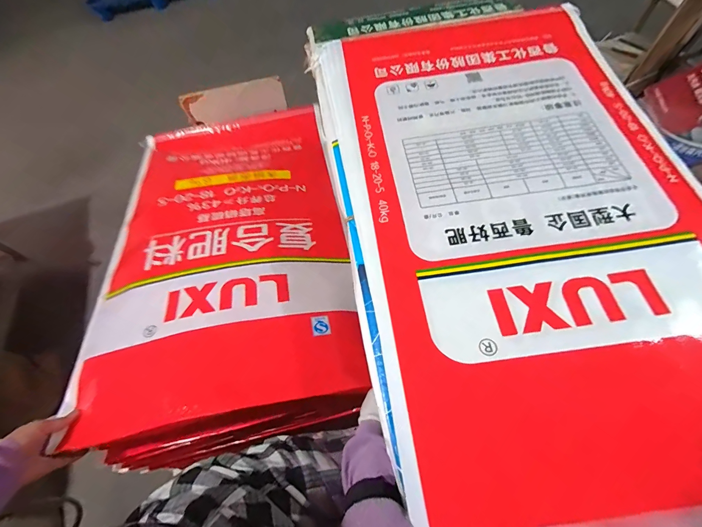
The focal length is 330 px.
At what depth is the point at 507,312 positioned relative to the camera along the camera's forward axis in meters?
0.465

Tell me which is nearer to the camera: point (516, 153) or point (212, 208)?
point (516, 153)

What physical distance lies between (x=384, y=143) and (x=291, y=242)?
280 mm

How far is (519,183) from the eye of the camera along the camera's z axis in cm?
55.9

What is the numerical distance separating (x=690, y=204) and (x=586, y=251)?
188mm

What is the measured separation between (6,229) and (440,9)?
68.85 inches

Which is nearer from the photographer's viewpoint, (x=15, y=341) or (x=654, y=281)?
(x=654, y=281)

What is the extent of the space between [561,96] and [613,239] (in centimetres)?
31.8

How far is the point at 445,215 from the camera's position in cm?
54.0

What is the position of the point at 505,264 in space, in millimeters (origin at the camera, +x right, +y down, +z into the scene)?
(232, 1, 499)

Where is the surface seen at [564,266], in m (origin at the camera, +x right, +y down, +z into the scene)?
(0.311, 0.005, 0.486)

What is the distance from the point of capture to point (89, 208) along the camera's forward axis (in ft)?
4.799

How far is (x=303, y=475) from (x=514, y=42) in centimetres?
90.6

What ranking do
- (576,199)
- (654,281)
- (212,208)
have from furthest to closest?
1. (212,208)
2. (576,199)
3. (654,281)

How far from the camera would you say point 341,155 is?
2.040 feet

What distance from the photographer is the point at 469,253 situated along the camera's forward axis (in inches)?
20.11

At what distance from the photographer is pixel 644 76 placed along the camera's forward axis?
1206mm

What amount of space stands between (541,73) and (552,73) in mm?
21

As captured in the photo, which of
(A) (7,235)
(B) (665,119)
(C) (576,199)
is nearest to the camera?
(C) (576,199)

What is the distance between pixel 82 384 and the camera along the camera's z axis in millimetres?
558

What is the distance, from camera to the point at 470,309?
18.68 inches

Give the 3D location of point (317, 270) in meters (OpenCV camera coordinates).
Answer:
(-0.067, 0.013, 0.665)

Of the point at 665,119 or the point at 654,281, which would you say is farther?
the point at 665,119
